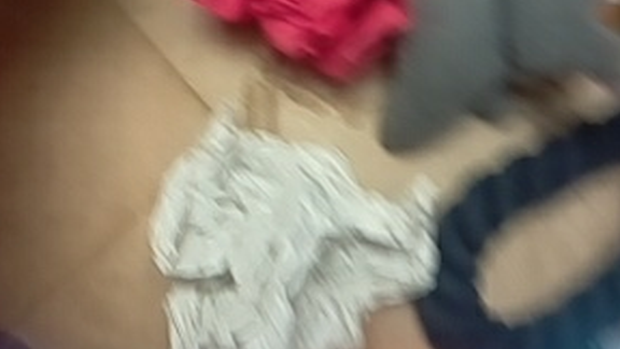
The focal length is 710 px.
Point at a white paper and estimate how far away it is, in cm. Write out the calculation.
Location: (274, 261)
Opposite edges: (152, 243), (372, 312)
Size in pixels = √((372 - 152)² + (312 - 243)²) = 231 px
Physical size ≈ 6.2 cm
Depth = focal length · physical size / size in pixels = 710 · 6.2 / 231 = 19.1 cm
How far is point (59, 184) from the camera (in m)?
0.21
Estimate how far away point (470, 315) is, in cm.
19.2
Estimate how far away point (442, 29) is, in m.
0.19
